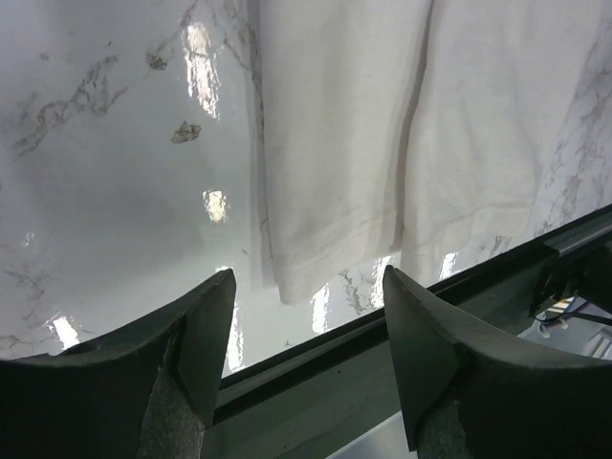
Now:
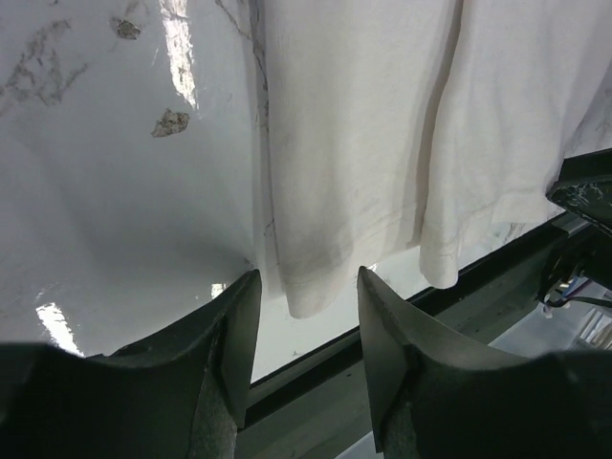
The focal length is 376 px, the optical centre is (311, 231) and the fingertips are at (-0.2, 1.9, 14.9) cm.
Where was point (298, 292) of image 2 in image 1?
[287, 280]
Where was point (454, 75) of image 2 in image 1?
[423, 100]
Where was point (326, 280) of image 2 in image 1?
[312, 271]
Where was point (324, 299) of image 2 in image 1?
[310, 289]
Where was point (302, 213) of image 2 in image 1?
[292, 211]
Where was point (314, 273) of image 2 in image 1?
[301, 264]
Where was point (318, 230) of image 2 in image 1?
[306, 227]
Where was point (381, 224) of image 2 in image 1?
[363, 226]
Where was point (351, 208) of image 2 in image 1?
[335, 210]
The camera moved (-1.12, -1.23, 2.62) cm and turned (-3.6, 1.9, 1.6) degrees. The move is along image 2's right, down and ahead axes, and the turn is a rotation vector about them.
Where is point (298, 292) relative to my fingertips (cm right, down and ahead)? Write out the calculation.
In image 1: (287, 280)
Lens distortion: small
Corrected for the turn = (287, 280) rotated by (3.6, -1.9, -1.6) degrees = (276, 257)
Shift in y = 257 − 292 = -35 px
Pixels from centre = 257 − 231 = 26 px
Depth = (focal length × move down − pixels from centre × move ahead) / shift = (376 × (-1.23) − 26 × 2.62) / (-35) = (-462.48 − 68.12) / (-35) = -530.6 / (-35) = 15.2 cm
Right of the camera = (x − centre x) × depth / focal length = (298 − 311) × 15.2 / 376 = -0.5 cm
Down from the camera = (y − centre y) × depth / focal length = (292 − 231) × 15.2 / 376 = 2.5 cm
From the fingertips = (right, down, depth) − fingertips = (-0.5, 2.5, 15.2) − (-0.2, 1.9, 14.9) = (-0.3, 0.6, 0.3) cm
Would closing now pinch that exact spot? yes
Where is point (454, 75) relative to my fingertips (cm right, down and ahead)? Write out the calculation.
In image 1: (423, 100)
Lens distortion: small
Corrected for the turn = (423, 100) rotated by (3.6, -1.9, -1.6) degrees = (408, 71)
Shift in x = 408 − 454 = -46 px
Pixels from centre = 408 − 311 = 97 px
Depth = (focal length × move right − pixels from centre × move ahead) / shift = (376 × (-1.12) − 97 × 2.62) / (-46) = (-421.12 − 254.14) / (-46) = -675.26 / (-46) = 14.7 cm
Right of the camera = (x − centre x) × depth / focal length = (454 − 311) × 14.7 / 376 = 5.6 cm
Down from the camera = (y − centre y) × depth / focal length = (75 − 231) × 14.7 / 376 = -6.1 cm
From the fingertips = (right, down, depth) − fingertips = (5.6, -6.1, 14.7) − (-0.2, 1.9, 14.9) = (5.8, -8.0, -0.2) cm
Would closing now pinch that exact spot? no
